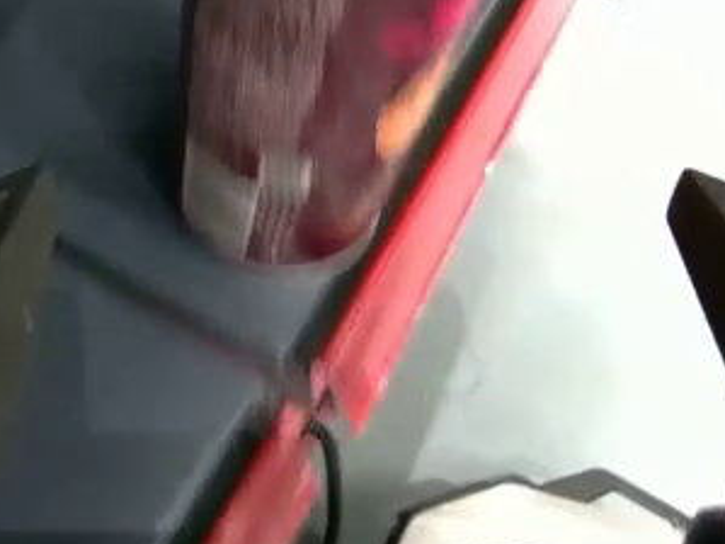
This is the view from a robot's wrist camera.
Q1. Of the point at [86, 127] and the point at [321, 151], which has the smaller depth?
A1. the point at [321, 151]

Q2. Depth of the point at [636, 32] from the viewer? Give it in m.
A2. 1.68m

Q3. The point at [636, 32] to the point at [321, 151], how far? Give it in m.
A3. 1.66m

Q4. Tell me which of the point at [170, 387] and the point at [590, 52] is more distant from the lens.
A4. the point at [590, 52]

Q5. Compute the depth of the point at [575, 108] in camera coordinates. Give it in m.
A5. 1.56m

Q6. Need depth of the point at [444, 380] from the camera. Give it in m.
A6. 1.24m

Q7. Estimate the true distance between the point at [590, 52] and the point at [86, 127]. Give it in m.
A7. 1.54m

